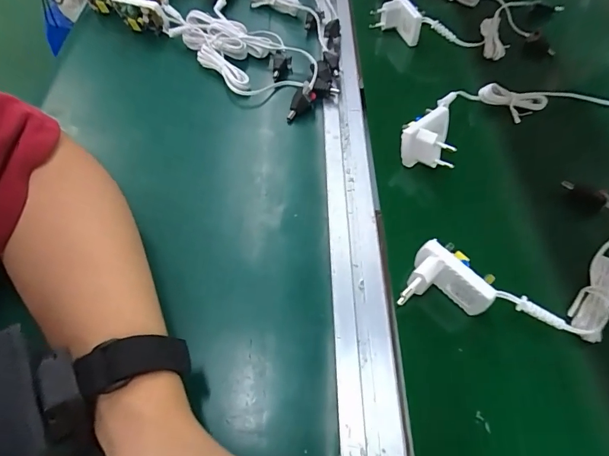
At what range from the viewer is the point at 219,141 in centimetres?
38.9

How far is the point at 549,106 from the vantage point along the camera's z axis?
0.421 meters

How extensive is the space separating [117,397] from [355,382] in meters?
0.146

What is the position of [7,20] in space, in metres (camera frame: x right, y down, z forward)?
(-0.766, -0.538, 1.047)

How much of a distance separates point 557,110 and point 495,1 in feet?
0.688

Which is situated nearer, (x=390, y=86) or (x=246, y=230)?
(x=246, y=230)

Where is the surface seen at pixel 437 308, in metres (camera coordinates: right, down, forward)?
(0.111, 0.066, 0.321)

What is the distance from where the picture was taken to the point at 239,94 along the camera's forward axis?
425mm

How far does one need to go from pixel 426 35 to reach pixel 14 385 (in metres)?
0.499

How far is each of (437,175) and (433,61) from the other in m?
0.152

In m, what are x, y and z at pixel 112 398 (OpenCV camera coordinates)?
(-0.097, 0.086, 0.203)

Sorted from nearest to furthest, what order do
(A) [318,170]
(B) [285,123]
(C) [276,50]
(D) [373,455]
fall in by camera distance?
(D) [373,455] < (A) [318,170] < (B) [285,123] < (C) [276,50]

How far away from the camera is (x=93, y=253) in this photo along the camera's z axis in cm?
25.5

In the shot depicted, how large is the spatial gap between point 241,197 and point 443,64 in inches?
13.13

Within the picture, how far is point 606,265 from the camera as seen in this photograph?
302 millimetres

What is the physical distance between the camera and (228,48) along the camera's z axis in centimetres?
45.3

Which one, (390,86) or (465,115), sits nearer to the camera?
(465,115)

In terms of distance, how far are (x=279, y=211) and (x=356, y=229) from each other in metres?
0.067

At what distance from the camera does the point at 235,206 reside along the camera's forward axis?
1.103 feet

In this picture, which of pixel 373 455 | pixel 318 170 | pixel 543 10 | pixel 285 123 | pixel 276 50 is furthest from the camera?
pixel 543 10

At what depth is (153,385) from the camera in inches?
8.21

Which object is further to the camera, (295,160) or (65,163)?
(295,160)

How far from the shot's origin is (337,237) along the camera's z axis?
32.6cm
